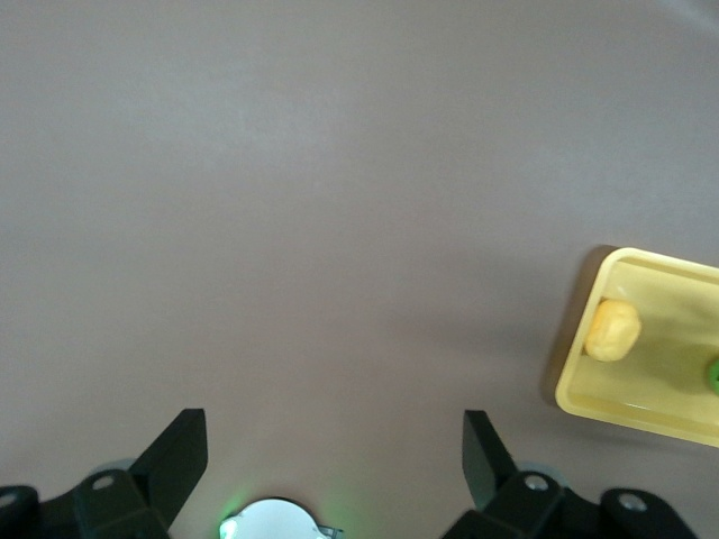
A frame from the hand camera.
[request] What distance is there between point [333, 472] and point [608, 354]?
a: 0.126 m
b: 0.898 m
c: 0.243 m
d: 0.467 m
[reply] d: 0.467 m
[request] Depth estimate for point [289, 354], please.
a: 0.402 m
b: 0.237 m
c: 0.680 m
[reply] c: 0.680 m
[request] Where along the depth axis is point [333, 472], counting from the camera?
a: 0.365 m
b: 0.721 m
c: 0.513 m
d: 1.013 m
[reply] b: 0.721 m
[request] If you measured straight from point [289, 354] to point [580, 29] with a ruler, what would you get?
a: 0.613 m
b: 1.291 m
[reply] a: 0.613 m
